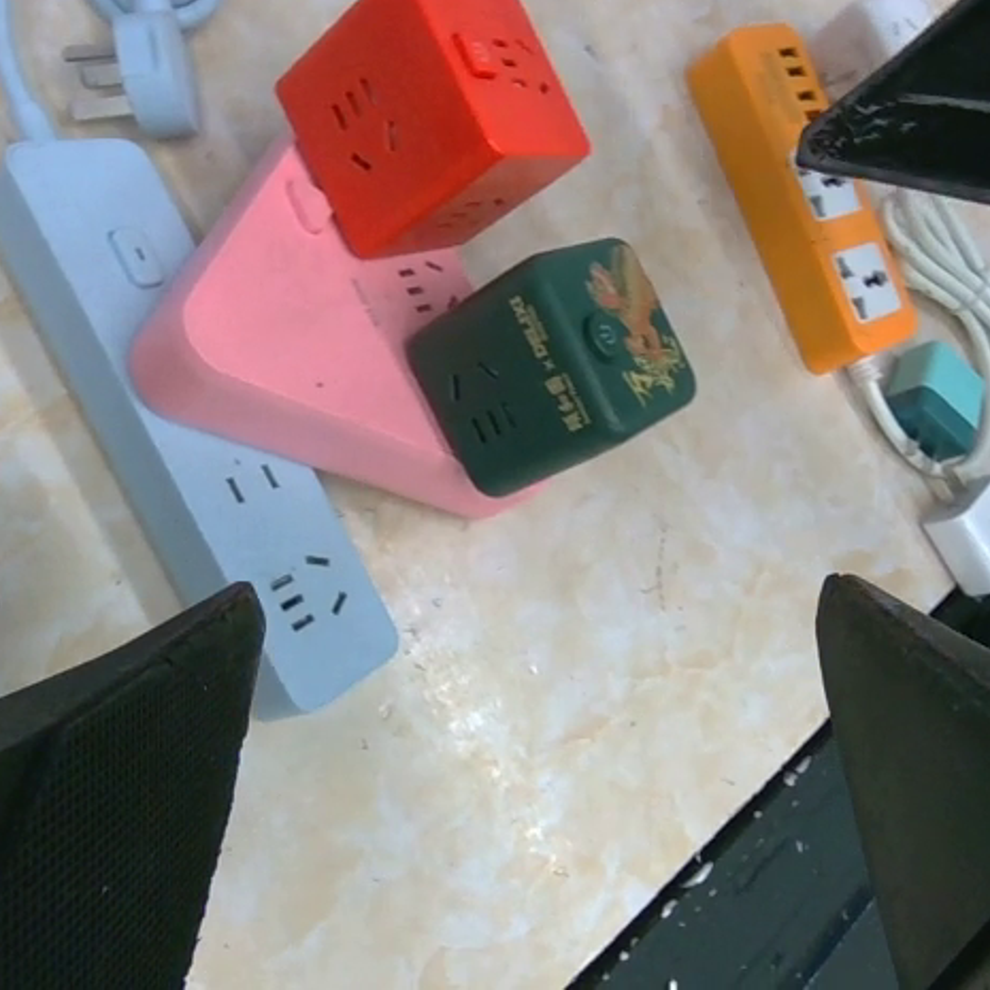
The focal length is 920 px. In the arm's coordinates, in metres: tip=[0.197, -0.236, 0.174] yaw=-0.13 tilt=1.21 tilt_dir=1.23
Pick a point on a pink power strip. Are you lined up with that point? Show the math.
Pink power strip: at (269, 367)
Where the gripper would land if lowered vertically: (322, 662)
Offset right in the image: about -0.028 m
Offset up in the image: about 0.072 m
Image right, in the arm's axes = (cos(yaw), sin(yaw)) = (cos(-0.13), sin(-0.13)) = (0.992, -0.130)
Image up, in the arm's axes = (-sin(yaw), cos(yaw)) = (0.130, 0.992)
Move = offset right * image right + offset up * image up = -0.028 * (0.992, -0.130) + 0.072 * (0.130, 0.992) = (-0.018, 0.075) m
Goal = tip + move = (0.197, -0.236) + (-0.018, 0.075) = (0.179, -0.161) m
Length of the move = sqrt((-0.018)^2 + 0.075^2) = 0.077 m
Lined up (within 0.02 m)? 0.077 >= 0.02, so no
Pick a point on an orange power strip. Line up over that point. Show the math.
Orange power strip: at (752, 79)
Where the gripper would land if lowered vertically: (322, 662)
Offset right in the image: about 0.175 m
Offset up in the image: about 0.263 m
Image right, in the arm's axes = (cos(yaw), sin(yaw)) = (cos(-0.13), sin(-0.13)) = (0.992, -0.130)
Image up, in the arm's axes = (-sin(yaw), cos(yaw)) = (0.130, 0.992)
Move = offset right * image right + offset up * image up = 0.175 * (0.992, -0.130) + 0.263 * (0.130, 0.992) = (0.208, 0.238) m
Goal = tip + move = (0.197, -0.236) + (0.208, 0.238) = (0.405, 0.002) m
Length of the move = sqrt(0.208^2 + 0.238^2) = 0.316 m
Lined up to begin with (within 0.02 m)? 0.316 >= 0.02, so no
